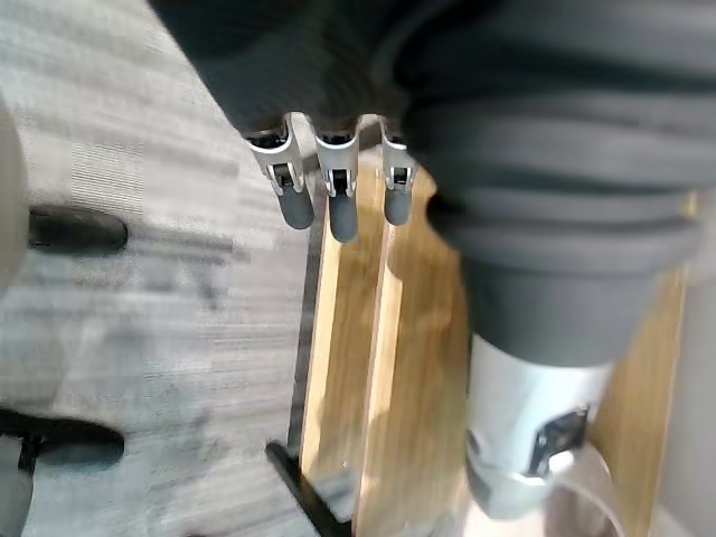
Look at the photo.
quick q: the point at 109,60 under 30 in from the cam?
Yes

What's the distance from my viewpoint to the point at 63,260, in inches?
Roughly 17.8 in

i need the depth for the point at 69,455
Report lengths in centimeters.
Roughly 45.2 cm

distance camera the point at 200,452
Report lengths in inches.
Roughly 22.8 in

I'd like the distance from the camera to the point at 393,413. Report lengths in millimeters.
Roughly 389 mm

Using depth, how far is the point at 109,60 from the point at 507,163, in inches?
Roughly 24.5 in

